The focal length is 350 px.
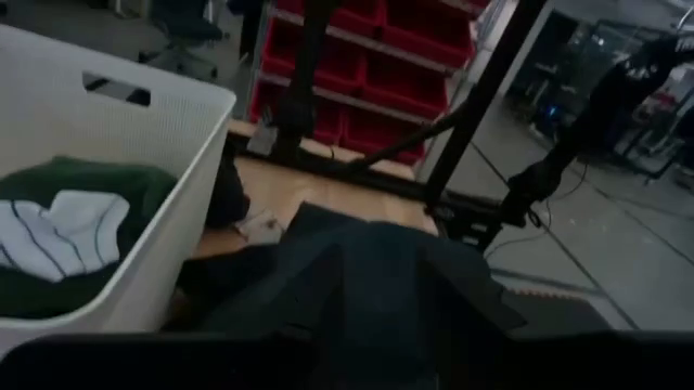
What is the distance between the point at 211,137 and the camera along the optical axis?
0.340m

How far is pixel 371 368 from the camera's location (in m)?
0.289

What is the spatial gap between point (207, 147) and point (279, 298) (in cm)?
29.8

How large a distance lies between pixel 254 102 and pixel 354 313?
206.1cm

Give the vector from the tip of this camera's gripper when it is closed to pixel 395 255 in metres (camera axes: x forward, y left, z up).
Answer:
(0.205, -0.031, -0.032)

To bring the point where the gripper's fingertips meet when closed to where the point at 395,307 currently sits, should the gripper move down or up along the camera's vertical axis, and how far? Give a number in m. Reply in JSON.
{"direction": "down", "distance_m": 0.072}

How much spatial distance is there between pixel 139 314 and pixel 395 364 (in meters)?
0.209

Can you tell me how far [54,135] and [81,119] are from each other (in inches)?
1.81

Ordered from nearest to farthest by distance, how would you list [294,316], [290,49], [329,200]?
1. [294,316]
2. [329,200]
3. [290,49]

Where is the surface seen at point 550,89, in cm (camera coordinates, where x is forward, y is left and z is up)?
(551.0, -317.9, 172.6)

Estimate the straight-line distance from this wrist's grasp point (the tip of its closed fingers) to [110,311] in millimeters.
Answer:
164

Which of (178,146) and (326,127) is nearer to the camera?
(178,146)

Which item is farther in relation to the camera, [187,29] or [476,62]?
[187,29]

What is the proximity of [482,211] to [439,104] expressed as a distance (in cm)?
154.1

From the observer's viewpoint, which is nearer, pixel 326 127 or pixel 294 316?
pixel 294 316

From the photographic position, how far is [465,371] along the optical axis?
7.2 cm

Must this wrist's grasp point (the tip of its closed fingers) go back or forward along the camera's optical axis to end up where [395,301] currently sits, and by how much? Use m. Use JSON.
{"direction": "forward", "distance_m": 0.183}

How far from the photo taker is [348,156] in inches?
37.68

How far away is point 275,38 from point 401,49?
2.424 ft

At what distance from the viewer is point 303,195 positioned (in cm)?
72.5

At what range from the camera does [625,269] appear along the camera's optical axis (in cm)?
296.5

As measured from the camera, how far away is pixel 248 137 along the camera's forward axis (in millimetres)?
825

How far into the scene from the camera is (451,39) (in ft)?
6.994

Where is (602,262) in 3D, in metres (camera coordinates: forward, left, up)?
(2.918, -2.124, -0.541)

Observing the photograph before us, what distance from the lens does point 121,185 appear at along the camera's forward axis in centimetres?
35.0

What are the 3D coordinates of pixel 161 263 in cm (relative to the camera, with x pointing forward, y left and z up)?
(28.3, 15.3, -5.3)

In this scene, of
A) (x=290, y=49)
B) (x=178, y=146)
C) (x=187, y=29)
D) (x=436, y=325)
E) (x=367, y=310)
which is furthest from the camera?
(x=187, y=29)
